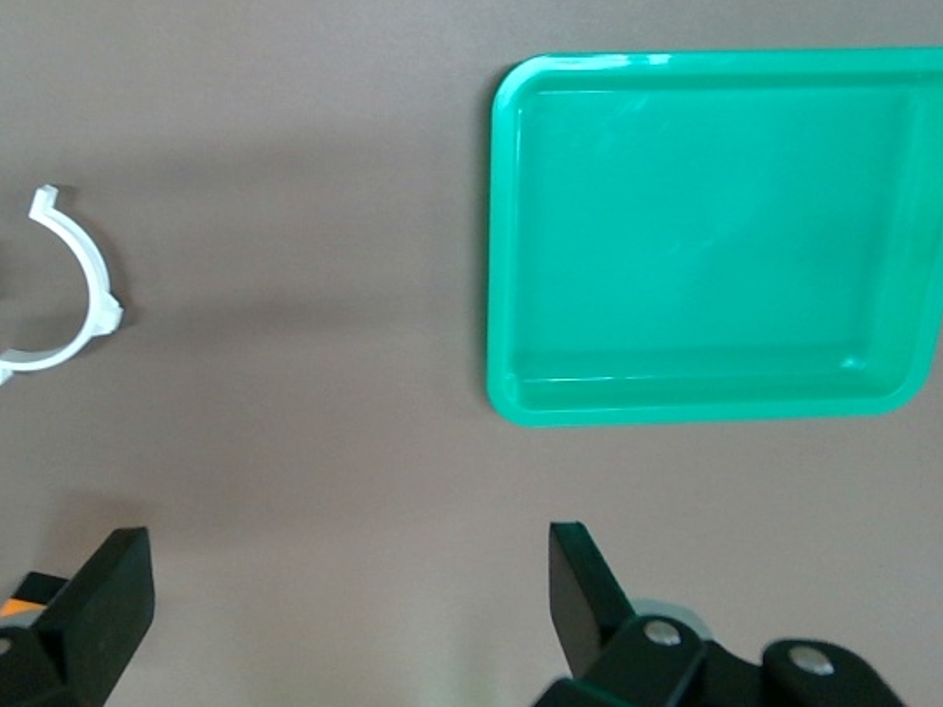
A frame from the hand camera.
Question: What lateral and vertical jog brings the TCP onto the line toward the green tray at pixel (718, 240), in centimeters? No need to be exact. Answer in a sentence.
Answer: Aiming the tool tip at the green tray without moving forward requires 25 cm to the right and 6 cm up.

